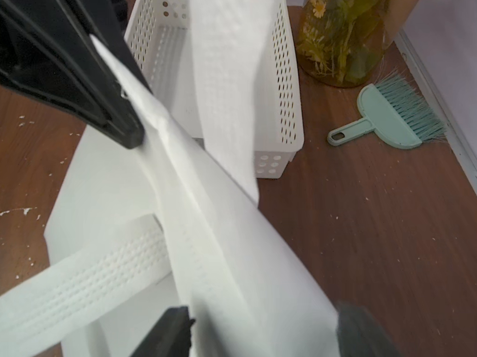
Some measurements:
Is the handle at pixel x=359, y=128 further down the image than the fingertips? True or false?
False.
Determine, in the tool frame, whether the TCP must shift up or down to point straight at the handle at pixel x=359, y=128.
Down.
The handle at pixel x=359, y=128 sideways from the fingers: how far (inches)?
Right 6.5 inches.
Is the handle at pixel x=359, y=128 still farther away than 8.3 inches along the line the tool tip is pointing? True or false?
True.
